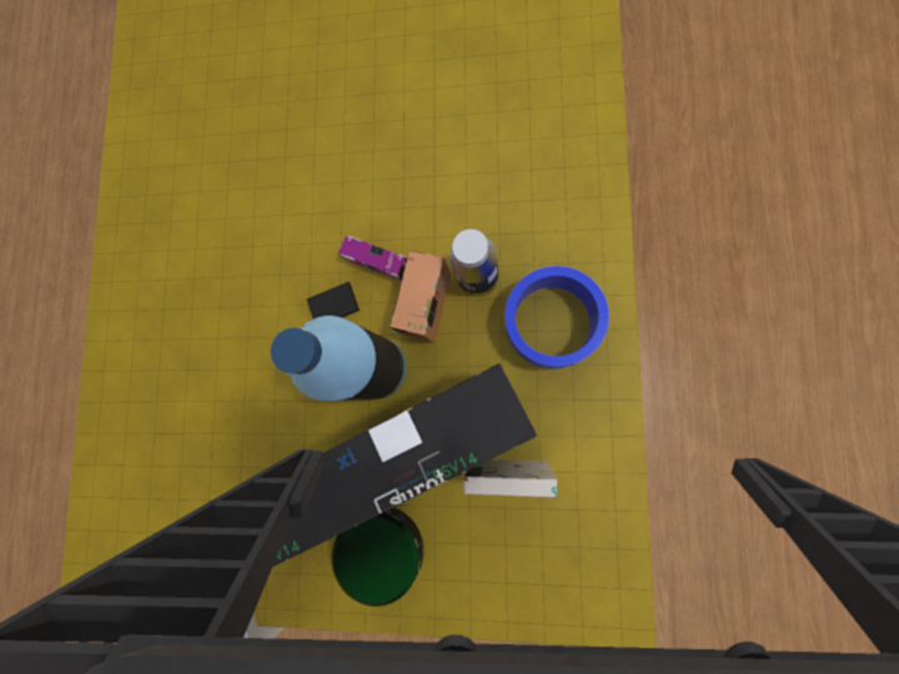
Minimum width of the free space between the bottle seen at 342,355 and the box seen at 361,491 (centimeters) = 3.1
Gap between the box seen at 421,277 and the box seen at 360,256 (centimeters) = 1.3
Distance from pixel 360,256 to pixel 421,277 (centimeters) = 8.6
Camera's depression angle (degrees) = 80
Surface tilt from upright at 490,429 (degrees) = 90
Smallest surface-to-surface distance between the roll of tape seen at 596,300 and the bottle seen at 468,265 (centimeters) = 2.3
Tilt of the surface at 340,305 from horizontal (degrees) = 0
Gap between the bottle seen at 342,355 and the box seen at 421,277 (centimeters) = 1.2
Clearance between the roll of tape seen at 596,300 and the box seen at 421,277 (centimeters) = 6.7
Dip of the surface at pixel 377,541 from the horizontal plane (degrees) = 0
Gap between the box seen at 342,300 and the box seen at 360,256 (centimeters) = 2.1
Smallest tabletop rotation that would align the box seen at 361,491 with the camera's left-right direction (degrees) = 27
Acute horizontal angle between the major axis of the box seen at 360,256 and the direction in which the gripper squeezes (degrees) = 21
